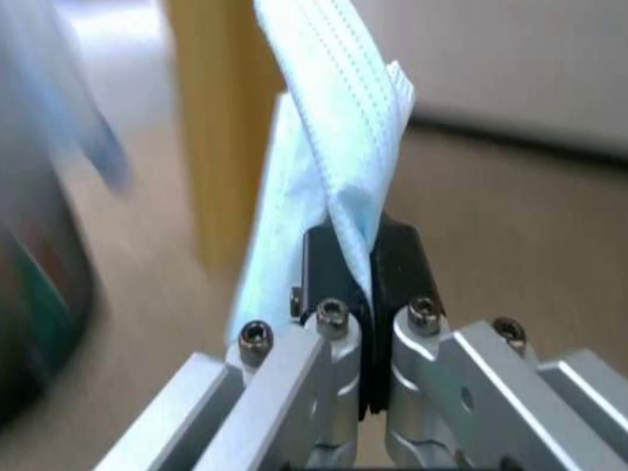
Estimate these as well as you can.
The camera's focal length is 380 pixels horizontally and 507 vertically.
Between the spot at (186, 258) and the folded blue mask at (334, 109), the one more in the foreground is the folded blue mask at (334, 109).
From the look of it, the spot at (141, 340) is 51.5 cm from the camera.
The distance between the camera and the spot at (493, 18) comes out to 82.1 cm.
